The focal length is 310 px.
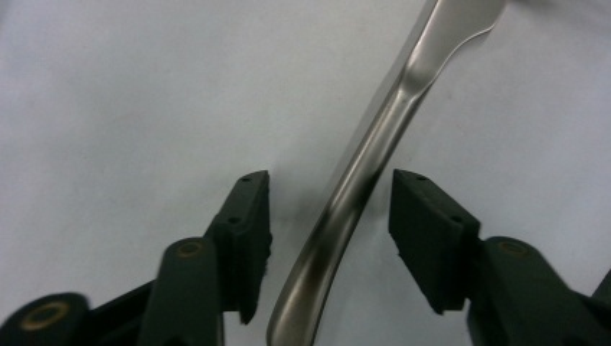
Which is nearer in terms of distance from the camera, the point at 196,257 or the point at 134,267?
the point at 196,257

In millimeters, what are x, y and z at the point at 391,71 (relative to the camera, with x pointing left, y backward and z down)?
(-30, -111, -36)

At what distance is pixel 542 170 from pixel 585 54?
0.043 metres

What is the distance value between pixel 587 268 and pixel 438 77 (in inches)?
3.75

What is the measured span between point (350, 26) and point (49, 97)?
0.109 metres

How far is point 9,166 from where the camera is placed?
11.3cm

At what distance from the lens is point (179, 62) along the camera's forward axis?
0.359ft

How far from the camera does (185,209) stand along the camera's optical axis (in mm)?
115

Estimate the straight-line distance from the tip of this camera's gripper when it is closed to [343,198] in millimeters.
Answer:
5

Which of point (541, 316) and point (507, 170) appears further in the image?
point (507, 170)

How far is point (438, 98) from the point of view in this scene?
11.2cm

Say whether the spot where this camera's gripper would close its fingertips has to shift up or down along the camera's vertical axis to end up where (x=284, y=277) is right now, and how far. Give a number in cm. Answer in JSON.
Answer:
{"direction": "down", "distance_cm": 2.9}

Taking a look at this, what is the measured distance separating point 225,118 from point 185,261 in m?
0.063

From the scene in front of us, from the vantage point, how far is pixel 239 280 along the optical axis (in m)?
0.068

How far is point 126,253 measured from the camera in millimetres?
117

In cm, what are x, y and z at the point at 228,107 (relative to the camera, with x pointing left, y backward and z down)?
(2.7, -11.1, -2.4)

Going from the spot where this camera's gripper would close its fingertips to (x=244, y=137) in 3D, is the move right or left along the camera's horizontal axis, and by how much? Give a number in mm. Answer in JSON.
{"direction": "left", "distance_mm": 32}

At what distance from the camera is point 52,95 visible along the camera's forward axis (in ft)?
0.361

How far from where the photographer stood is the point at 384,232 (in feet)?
0.386

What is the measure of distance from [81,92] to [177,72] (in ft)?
0.116

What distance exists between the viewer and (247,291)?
69 millimetres

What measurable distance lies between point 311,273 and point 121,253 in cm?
7.2

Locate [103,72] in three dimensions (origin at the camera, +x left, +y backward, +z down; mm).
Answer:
(71, -109, -35)

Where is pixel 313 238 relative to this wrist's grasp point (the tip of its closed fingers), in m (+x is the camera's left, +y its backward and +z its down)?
(0.007, -0.003, 0.017)

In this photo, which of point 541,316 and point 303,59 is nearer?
point 541,316
